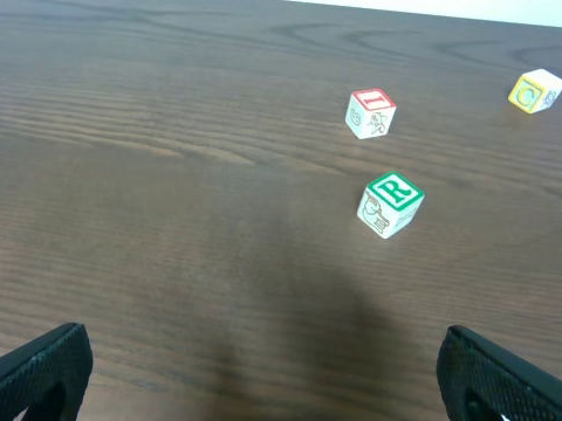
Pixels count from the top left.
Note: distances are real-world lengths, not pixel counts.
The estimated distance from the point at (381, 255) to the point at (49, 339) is 224 mm.
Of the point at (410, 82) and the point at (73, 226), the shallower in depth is the point at (73, 226).
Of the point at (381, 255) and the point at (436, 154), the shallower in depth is the point at (381, 255).
